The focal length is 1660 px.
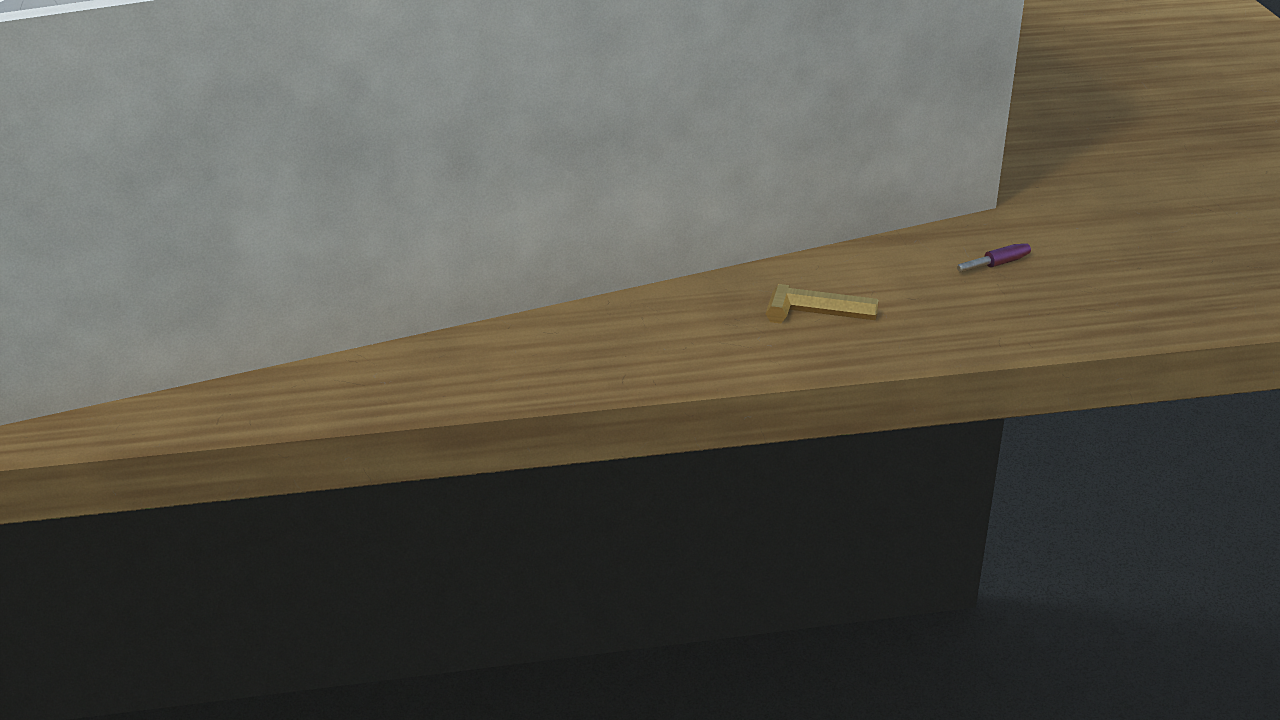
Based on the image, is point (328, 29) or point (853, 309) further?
point (853, 309)

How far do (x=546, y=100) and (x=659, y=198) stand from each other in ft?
0.258

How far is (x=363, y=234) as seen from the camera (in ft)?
2.319

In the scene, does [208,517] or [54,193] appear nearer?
[54,193]

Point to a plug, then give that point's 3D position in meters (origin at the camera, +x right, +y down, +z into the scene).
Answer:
[997, 257], at (0.170, -0.049, 0.791)

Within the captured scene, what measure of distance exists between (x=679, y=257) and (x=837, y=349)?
9.3 cm

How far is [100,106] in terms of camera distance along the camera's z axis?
63.3 centimetres

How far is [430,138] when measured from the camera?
69.6cm

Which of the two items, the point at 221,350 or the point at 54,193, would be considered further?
the point at 221,350

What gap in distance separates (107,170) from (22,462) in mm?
122

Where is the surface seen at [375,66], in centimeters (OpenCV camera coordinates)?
(-10.6, -11.8, 67.0)

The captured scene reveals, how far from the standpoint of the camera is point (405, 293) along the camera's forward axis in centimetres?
73.0

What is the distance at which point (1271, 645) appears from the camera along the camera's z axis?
1.723 metres

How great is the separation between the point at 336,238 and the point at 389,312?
0.151 feet

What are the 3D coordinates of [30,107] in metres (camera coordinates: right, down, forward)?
(-0.228, -0.094, 0.623)

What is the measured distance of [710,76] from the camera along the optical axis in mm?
736

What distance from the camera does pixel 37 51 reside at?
24.13 inches

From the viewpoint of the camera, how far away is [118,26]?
62.0cm
